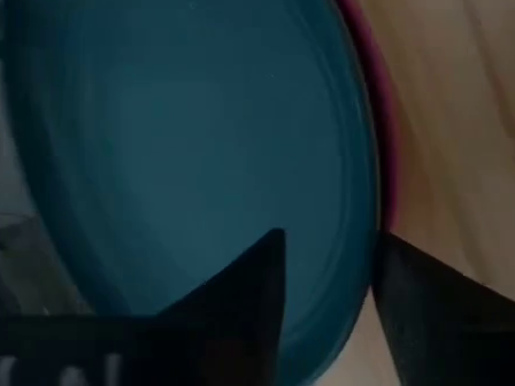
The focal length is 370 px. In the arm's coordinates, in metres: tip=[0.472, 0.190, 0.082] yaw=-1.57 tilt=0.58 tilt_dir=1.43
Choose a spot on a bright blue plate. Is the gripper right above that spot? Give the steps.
Bright blue plate: at (189, 112)
Spot straight below the gripper: (409, 190)
Error right in the image ≈ -0.080 m
Error up in the image ≈ 0.035 m
Image right, in the arm's axes = (cos(yaw), sin(yaw)) = (cos(-1.57), sin(-1.57)) = (0.001, -1.000)
Image up, in the arm's axes = (-sin(yaw), cos(yaw)) = (1.000, 0.001)
Move = error right × image right + error up × image up = -0.080 × (0.001, -1.000) + 0.035 × (1.000, 0.001) = (0.035, 0.080) m
Goal = tip + move = (0.472, 0.190) + (0.035, 0.080) = (0.507, 0.270) m
Length of the move = √(0.035² + 0.080²) = 0.087 m
Lined up (within 0.02 m)? 0.087 ≥ 0.02, so no
